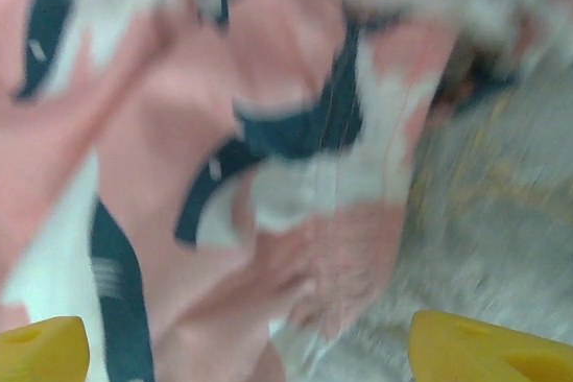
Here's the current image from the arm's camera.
- move to the garment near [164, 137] in tool frame: Left 2.5 cm; up 3.1 cm; forward 4.8 cm
